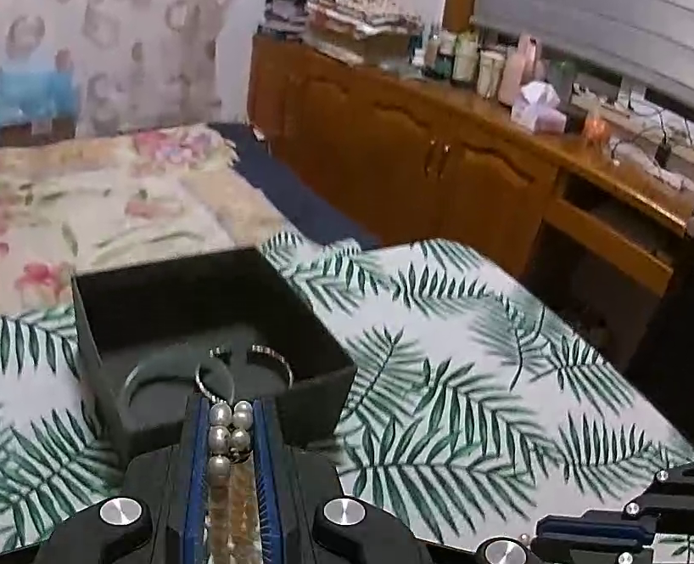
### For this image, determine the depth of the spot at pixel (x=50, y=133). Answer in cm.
roughly 161.2 cm

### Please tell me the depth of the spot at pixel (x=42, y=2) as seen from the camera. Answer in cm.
roughly 150.1 cm

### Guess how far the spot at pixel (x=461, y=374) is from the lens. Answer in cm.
roughly 37.8 cm

